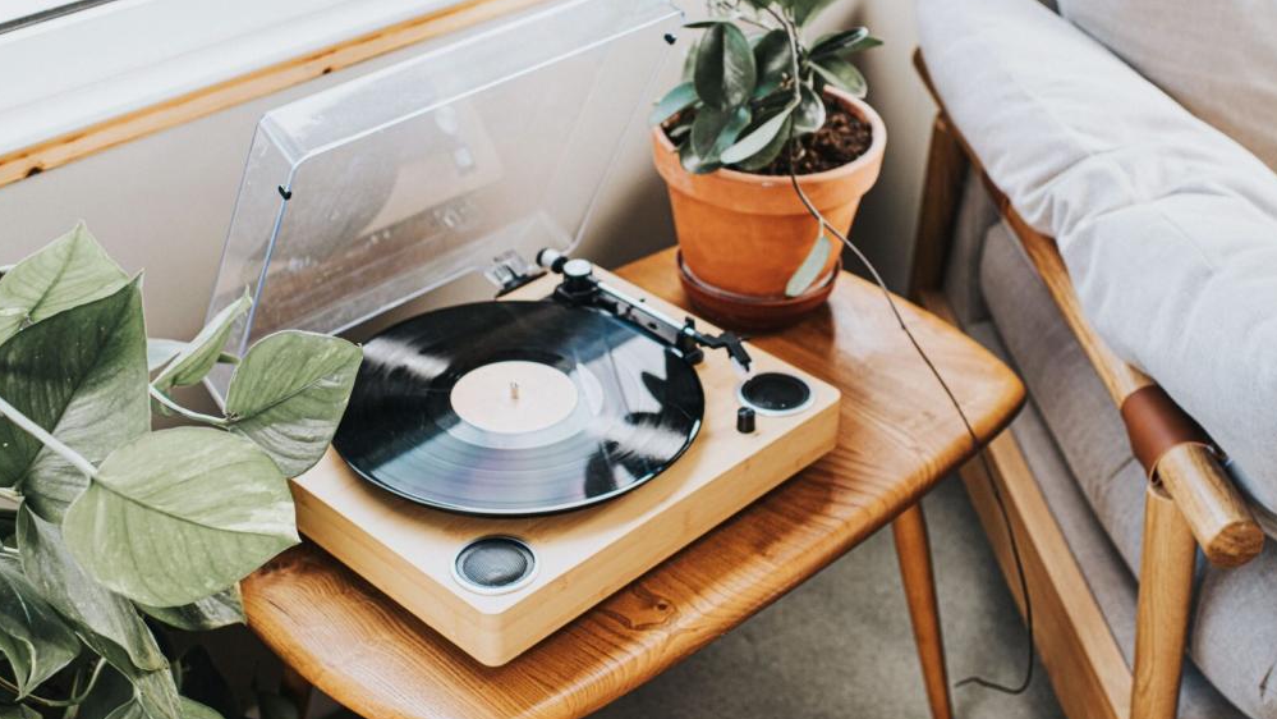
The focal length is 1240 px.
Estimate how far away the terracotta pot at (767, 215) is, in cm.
116.5
